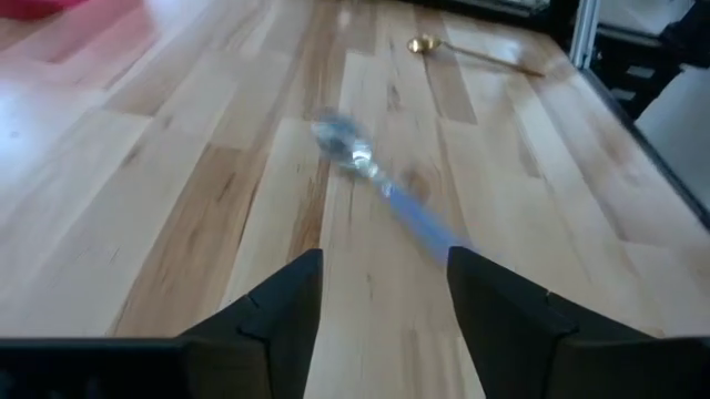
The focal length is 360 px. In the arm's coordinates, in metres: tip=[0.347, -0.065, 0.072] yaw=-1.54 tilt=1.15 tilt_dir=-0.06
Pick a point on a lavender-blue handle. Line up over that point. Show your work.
Lavender-blue handle: at (437, 237)
Spot straight below the gripper: (345, 369)
Gap right in the image ≈ 0.058 m
Gap up in the image ≈ 0.085 m
Image right, in the arm's axes = (cos(yaw), sin(yaw)) = (cos(-1.54), sin(-1.54)) = (0.031, -1.000)
Image up, in the arm's axes = (-sin(yaw), cos(yaw)) = (1.000, 0.031)
Move = gap right × image right + gap up × image up = 0.058 × (0.031, -1.000) + 0.085 × (1.000, 0.031) = (0.087, -0.055) m
New position = tip + move = (0.347, -0.065) + (0.087, -0.055) = (0.434, -0.120) m
Distance to move = √(0.087² + (-0.055)²) = 0.103 m
Lined up already (within 0.02 m)? 0.103 ≥ 0.02, so no
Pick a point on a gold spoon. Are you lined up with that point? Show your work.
Gold spoon: at (423, 44)
Spot straight below the gripper: (345, 369)
Gap right in the image ≈ 0.083 m
Gap up in the image ≈ 0.381 m
Image right, in the arm's axes = (cos(yaw), sin(yaw)) = (cos(-1.54), sin(-1.54)) = (0.031, -1.000)
Image up, in the arm's axes = (-sin(yaw), cos(yaw)) = (1.000, 0.031)
Move = gap right × image right + gap up × image up = 0.083 × (0.031, -1.000) + 0.381 × (1.000, 0.031) = (0.384, -0.071) m
New position = tip + move = (0.347, -0.065) + (0.384, -0.071) = (0.731, -0.136) m
Distance to move = √(0.384² + (-0.071)²) = 0.391 m
Lined up (within 0.02 m)? 0.391 ≥ 0.02, so no
